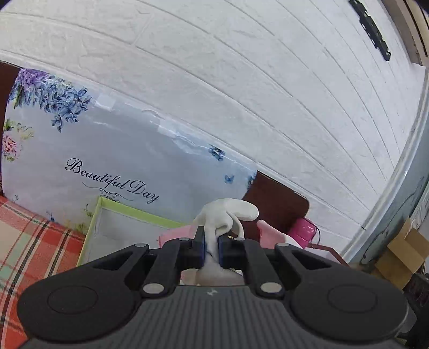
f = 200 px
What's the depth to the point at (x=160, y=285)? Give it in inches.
2.4 inches
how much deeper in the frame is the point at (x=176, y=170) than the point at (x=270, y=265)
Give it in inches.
9.9 inches
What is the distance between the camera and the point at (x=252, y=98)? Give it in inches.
13.0 inches
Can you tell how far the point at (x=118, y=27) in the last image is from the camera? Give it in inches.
8.5 inches
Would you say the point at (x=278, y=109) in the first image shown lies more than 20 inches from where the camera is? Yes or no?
no
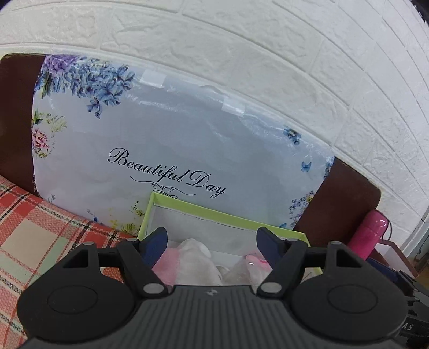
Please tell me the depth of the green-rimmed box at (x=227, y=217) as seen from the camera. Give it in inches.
12.0 inches
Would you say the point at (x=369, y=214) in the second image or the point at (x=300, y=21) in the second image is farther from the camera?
the point at (x=369, y=214) in the second image
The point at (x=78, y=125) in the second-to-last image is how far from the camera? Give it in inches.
9.7 inches
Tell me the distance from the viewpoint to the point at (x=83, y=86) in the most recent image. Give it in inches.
7.9 inches
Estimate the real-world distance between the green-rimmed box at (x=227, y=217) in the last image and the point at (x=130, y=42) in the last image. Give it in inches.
11.6 inches
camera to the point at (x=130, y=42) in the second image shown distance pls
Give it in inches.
8.0 inches
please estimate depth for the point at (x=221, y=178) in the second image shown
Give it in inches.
11.0 inches
